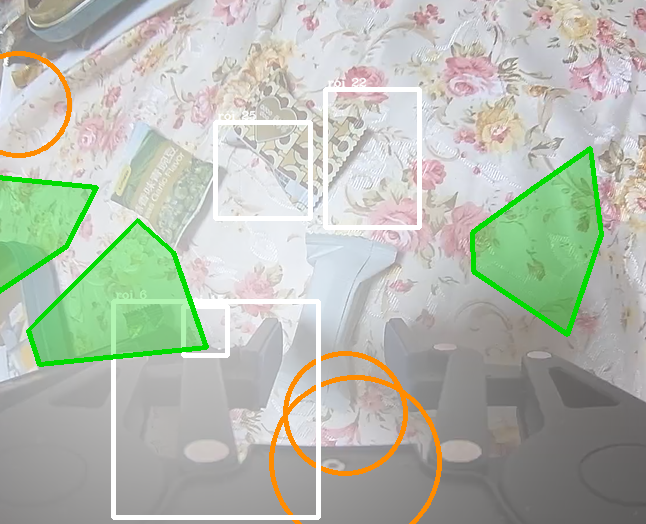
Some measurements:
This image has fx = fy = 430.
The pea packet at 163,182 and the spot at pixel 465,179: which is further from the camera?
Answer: The pea packet at 163,182.
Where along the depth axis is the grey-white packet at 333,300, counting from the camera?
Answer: 18.7 cm.
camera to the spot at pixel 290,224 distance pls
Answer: 21.6 cm.
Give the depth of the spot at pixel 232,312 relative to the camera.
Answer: 22.4 cm.
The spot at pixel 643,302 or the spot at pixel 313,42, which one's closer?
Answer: The spot at pixel 643,302.
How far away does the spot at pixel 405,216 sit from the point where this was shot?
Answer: 20.1 cm.
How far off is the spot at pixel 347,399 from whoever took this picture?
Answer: 19.9 cm.
